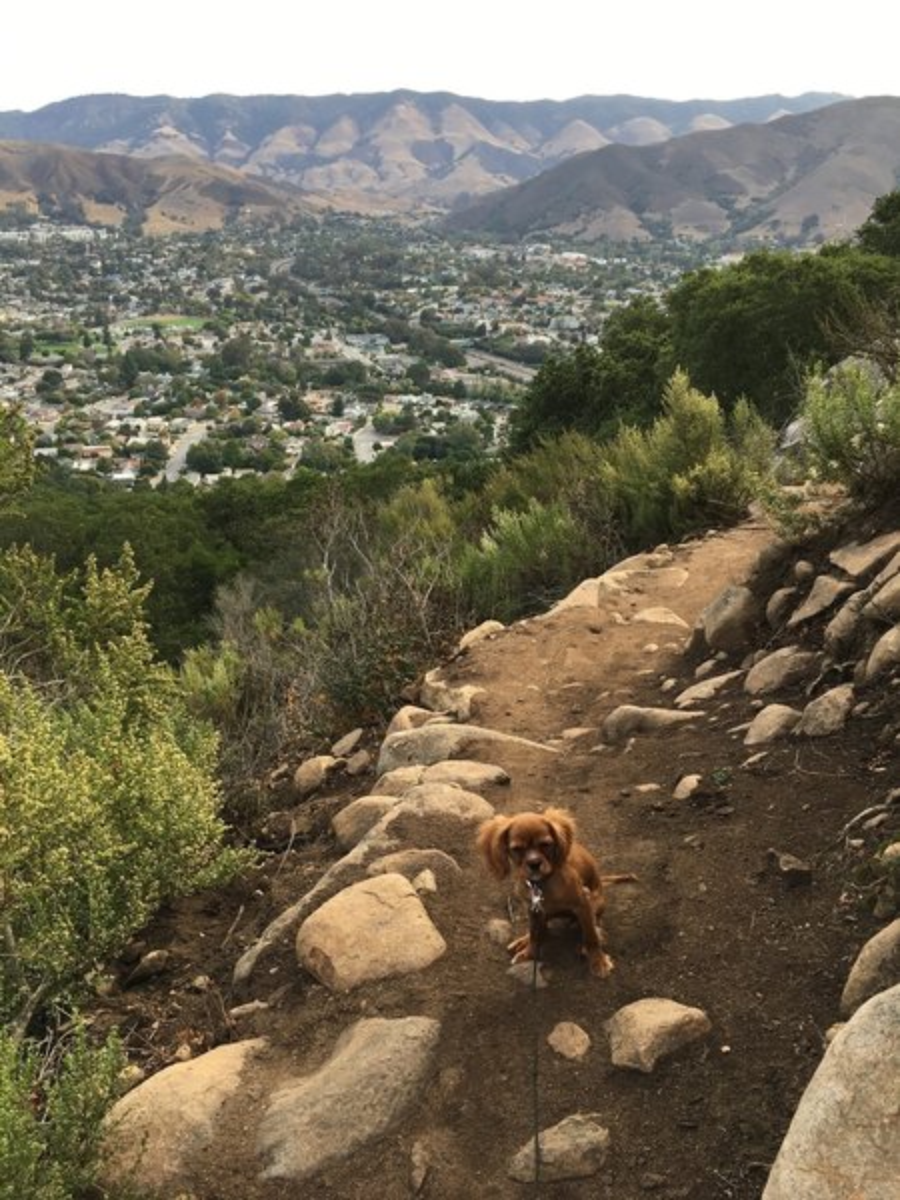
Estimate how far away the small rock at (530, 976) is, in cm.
378.8
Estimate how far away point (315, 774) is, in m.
6.844
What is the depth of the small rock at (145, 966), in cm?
467.6
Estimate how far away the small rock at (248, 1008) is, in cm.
405.1
